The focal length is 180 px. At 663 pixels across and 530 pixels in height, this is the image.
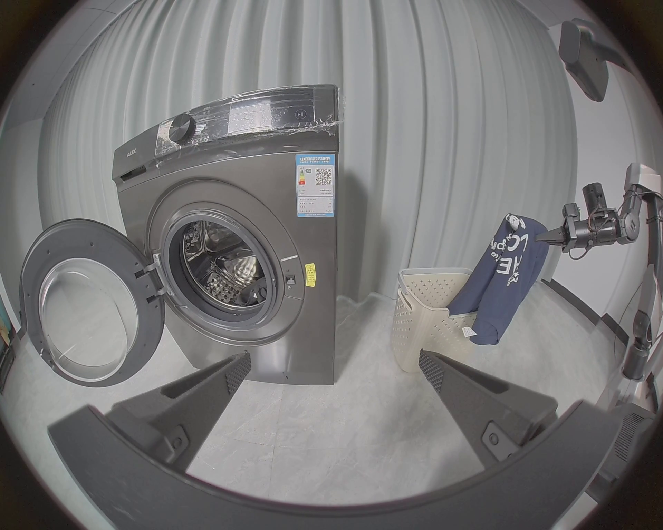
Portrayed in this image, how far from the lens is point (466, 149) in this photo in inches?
27.78

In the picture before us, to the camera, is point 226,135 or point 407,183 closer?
point 226,135

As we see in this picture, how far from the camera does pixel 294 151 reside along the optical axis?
0.267m

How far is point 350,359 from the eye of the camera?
27.57 inches

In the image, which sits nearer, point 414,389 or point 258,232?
point 258,232

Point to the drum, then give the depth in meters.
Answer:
(224, 266), 0.711 meters

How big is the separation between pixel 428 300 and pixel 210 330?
0.854 meters

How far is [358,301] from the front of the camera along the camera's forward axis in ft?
3.432

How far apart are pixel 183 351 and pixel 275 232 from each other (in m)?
0.644

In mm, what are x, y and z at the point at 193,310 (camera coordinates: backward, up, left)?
(-431, -135, 401)

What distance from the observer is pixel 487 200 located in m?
0.819

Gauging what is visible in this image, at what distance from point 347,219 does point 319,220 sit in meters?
0.598

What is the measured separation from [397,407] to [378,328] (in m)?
0.408

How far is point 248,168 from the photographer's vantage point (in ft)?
0.901

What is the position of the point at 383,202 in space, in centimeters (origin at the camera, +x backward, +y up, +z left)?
(-89.1, 32.8, -27.3)

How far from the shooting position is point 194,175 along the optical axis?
273 mm

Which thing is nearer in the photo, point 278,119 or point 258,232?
point 278,119

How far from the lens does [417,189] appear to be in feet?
2.505
